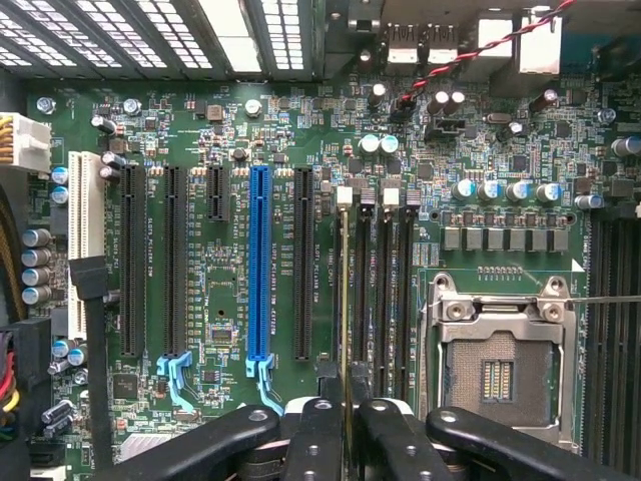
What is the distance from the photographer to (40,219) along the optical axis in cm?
19.1

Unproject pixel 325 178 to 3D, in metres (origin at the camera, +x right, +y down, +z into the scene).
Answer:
(0.003, -0.032, 0.190)

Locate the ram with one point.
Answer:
(346, 301)

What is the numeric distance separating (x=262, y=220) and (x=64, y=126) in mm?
109

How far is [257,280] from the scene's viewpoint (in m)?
0.184

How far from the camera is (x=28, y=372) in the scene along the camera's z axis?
6.88 inches

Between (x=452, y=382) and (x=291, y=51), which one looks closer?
(x=291, y=51)

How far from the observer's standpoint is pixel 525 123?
190 mm

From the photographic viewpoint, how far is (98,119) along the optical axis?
0.586 feet

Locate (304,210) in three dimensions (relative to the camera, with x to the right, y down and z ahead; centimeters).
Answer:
(-0.7, -1.6, 18.6)

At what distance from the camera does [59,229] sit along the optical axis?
18.8 centimetres

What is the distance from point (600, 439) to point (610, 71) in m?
0.177

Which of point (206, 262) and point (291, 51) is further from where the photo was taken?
point (206, 262)

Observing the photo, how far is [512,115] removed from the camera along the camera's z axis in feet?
0.623

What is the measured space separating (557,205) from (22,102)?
0.870ft

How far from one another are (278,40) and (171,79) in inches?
2.67

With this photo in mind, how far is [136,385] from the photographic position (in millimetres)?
193
